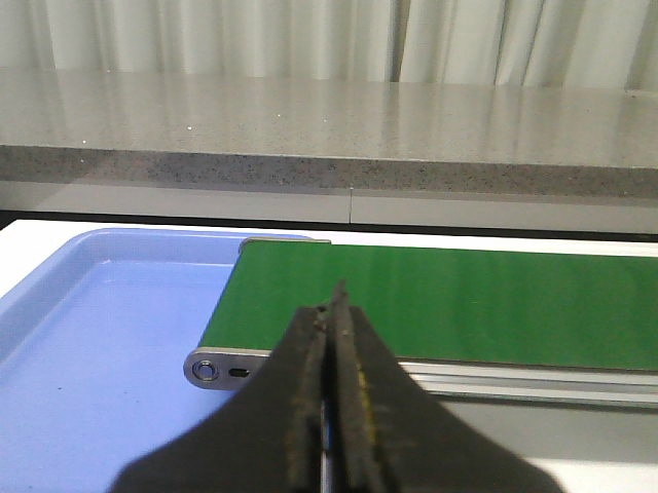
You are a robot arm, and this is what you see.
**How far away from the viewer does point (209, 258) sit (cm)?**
53.3 cm

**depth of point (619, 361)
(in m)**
0.306 m

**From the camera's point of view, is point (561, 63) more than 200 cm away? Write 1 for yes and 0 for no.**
0

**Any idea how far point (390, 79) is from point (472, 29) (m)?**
0.201 m

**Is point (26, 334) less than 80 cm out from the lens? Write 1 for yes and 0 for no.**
1

